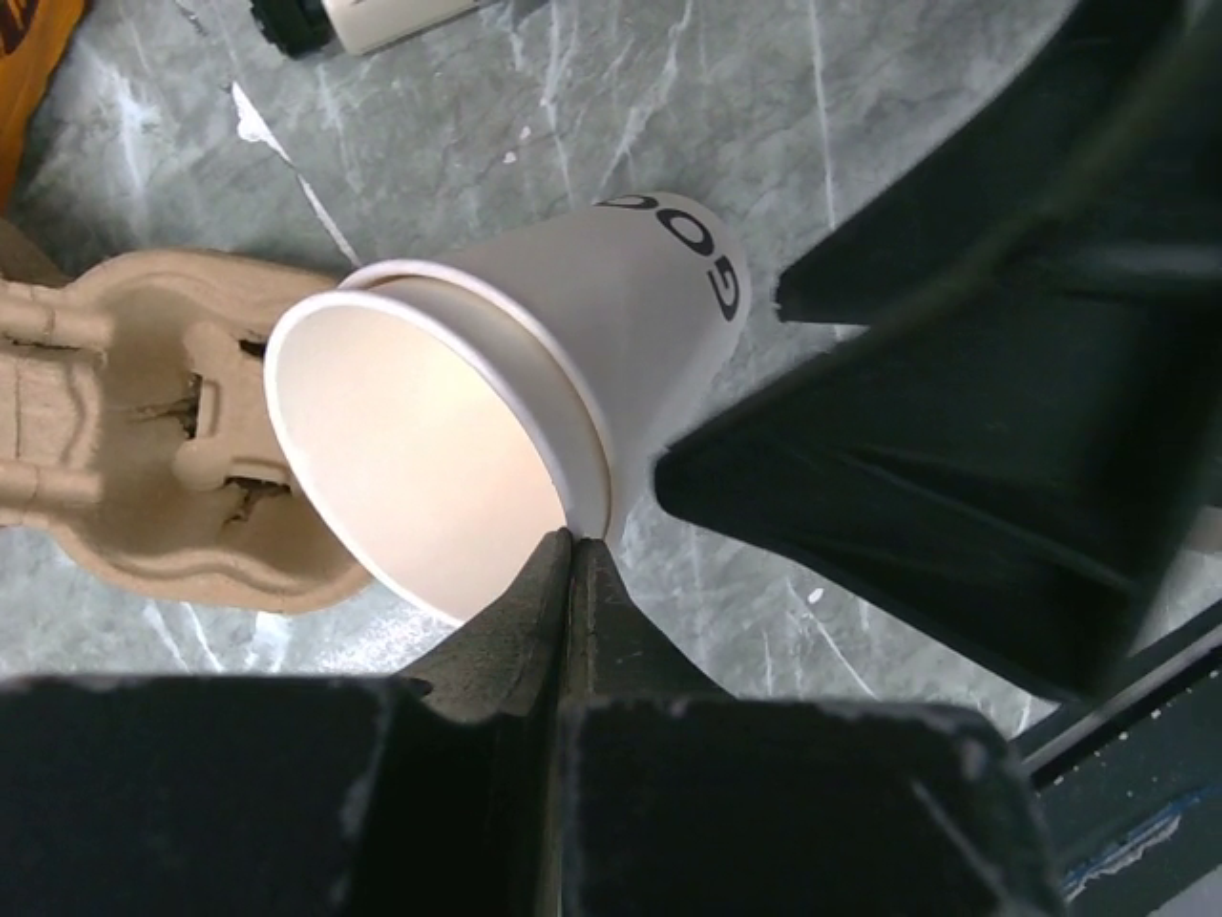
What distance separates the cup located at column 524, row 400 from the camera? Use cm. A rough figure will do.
13cm

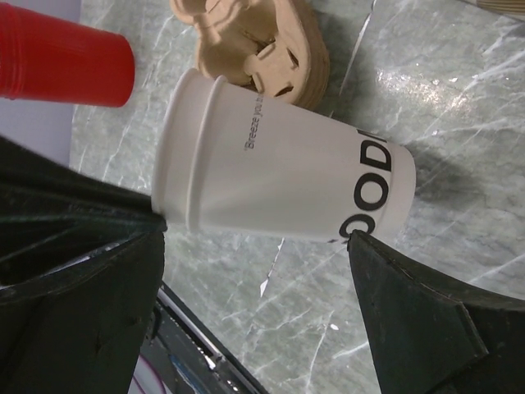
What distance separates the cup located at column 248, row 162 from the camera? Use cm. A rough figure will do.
15cm

